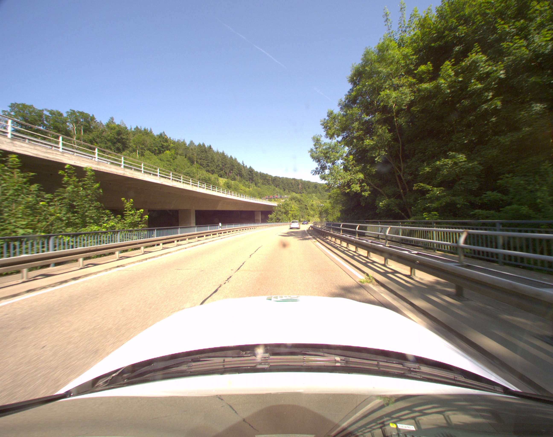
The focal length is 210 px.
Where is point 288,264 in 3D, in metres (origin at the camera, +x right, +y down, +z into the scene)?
(0.29, 1.60, 7.13)

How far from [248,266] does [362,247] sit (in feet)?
13.1

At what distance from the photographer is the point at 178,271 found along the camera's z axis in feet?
19.9

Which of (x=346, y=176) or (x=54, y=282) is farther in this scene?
(x=346, y=176)

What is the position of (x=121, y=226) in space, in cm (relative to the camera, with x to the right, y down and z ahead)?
(-816, 46, 1059)

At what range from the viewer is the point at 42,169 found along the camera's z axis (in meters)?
14.7

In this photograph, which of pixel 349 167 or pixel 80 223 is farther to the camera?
pixel 349 167

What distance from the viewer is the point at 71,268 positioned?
6107 millimetres

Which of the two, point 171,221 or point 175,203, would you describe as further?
point 171,221

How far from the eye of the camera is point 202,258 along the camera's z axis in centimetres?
824

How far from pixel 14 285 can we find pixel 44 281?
0.43 m

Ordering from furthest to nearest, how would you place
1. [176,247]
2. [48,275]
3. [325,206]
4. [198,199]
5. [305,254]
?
[325,206] → [198,199] → [176,247] → [305,254] → [48,275]

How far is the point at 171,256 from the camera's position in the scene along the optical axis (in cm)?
872

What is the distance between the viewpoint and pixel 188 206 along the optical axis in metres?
37.6

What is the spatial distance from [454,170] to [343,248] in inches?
260

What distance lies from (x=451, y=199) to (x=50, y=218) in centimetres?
1736

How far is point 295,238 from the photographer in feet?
59.0

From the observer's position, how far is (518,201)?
7495mm

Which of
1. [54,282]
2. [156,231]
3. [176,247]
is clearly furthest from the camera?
[156,231]

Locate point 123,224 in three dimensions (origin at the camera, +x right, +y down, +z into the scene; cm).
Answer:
(-814, 37, 1075)

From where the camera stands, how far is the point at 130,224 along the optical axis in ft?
35.6

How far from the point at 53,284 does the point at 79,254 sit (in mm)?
1387

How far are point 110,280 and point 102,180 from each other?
19.8m
